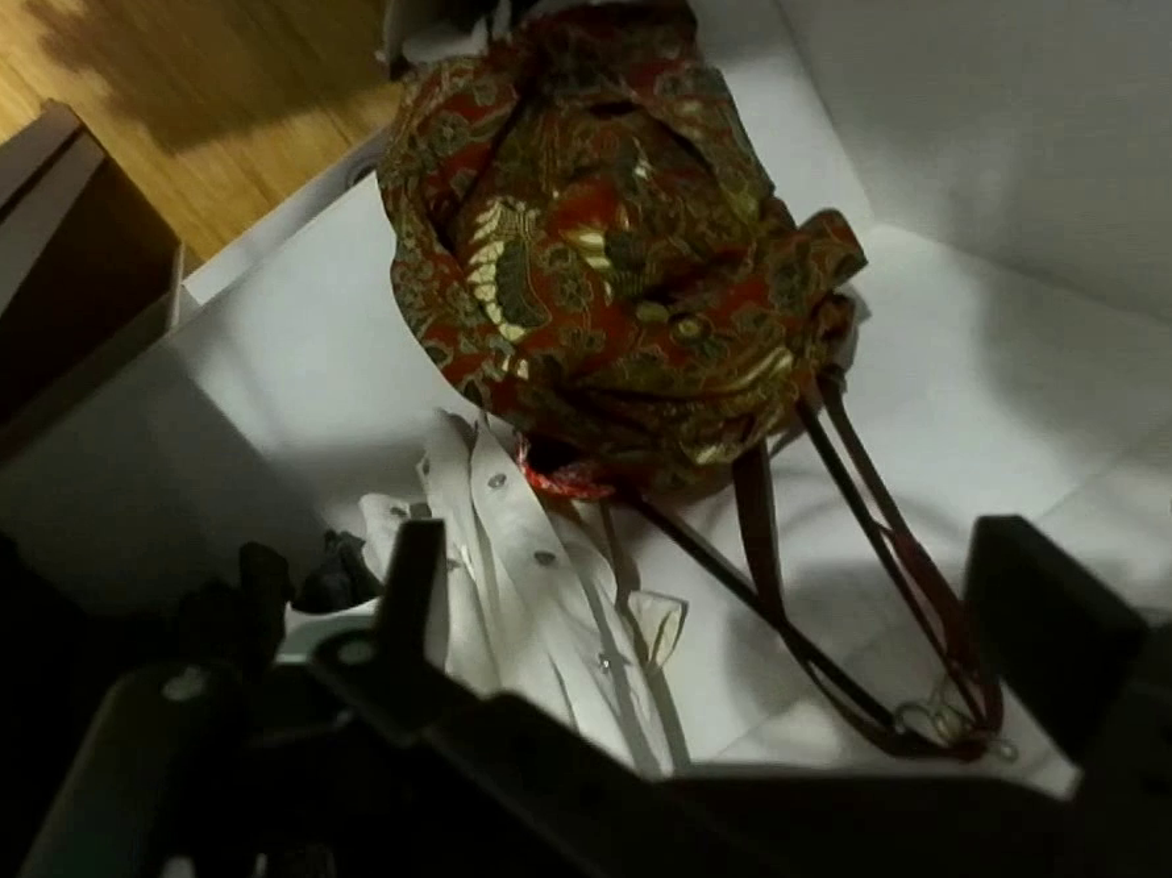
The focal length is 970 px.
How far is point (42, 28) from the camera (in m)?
1.152
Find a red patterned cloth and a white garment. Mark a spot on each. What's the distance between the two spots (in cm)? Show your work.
Red patterned cloth: pixel (624, 306), depth ≈ 71.9 cm
White garment: pixel (553, 644), depth ≈ 67.2 cm
Gap across the image ≈ 24.9 cm
Depth gap = 71.9 - 67.2 = 4.7 cm
Straight-line distance = √(gap across the image² + depth gap²) = √(24.9² + 4.7²) = 25.3 cm
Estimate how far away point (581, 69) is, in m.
0.915
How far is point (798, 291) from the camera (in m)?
0.688
